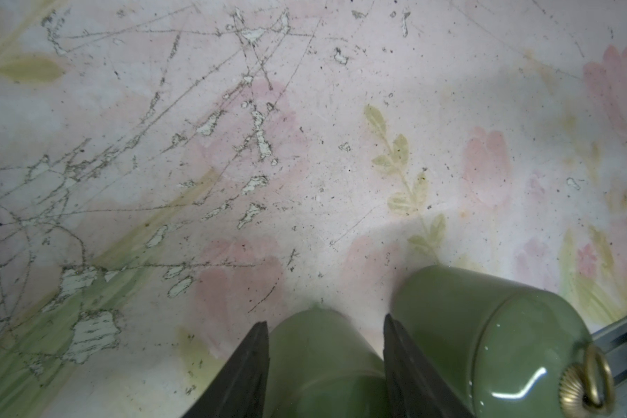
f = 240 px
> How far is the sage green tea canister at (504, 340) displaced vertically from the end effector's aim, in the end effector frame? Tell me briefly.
I'd say 0.3 inches down.
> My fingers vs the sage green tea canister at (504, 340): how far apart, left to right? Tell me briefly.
That's 3.0 inches right.
